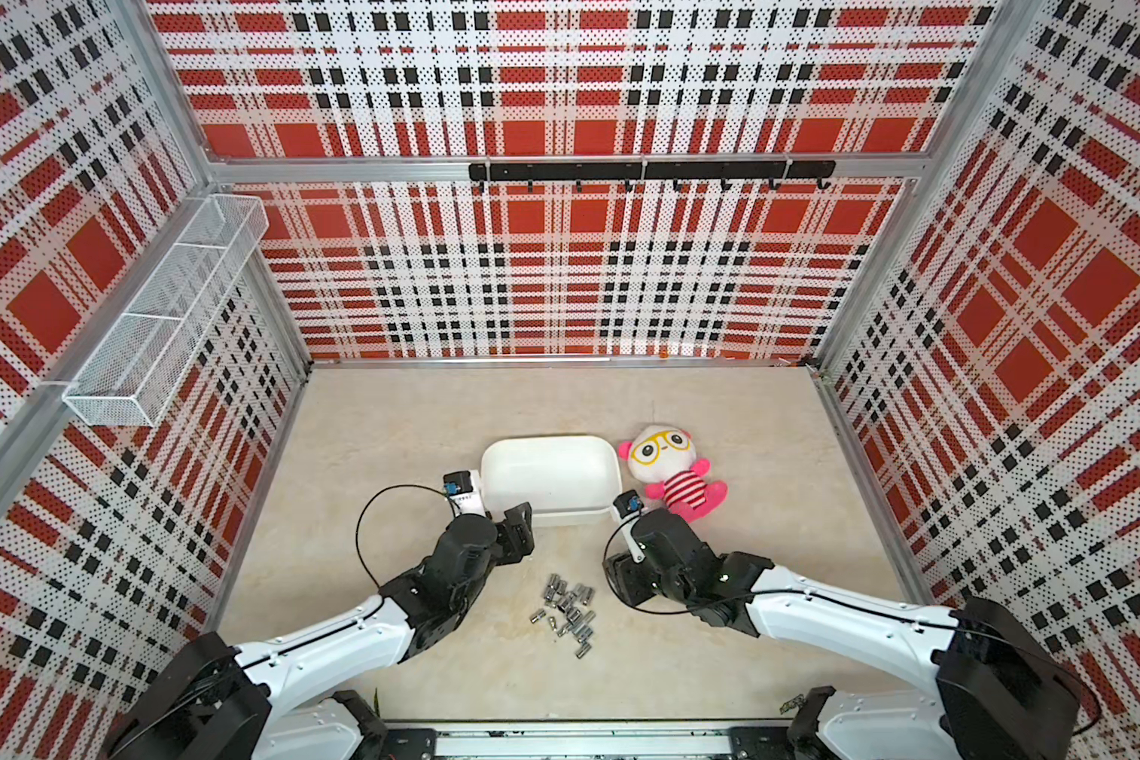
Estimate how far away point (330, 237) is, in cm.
104.2
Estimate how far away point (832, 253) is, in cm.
107.0
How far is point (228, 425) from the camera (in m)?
1.004
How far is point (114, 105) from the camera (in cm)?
73.9
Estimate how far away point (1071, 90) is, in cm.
69.4
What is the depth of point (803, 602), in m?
0.543
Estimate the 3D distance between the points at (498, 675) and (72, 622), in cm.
54.5
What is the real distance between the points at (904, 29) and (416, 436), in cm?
102.6
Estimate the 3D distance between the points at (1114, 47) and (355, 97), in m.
0.977
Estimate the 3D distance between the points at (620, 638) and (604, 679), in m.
0.067
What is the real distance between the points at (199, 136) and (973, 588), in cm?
140.3
